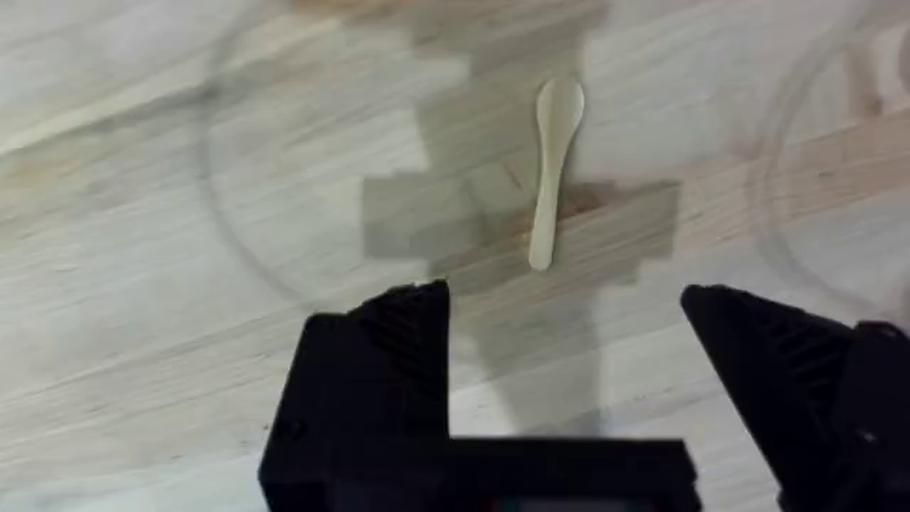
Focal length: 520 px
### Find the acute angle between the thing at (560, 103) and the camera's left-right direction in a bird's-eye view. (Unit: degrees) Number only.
89

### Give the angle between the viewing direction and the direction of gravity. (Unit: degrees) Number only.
18

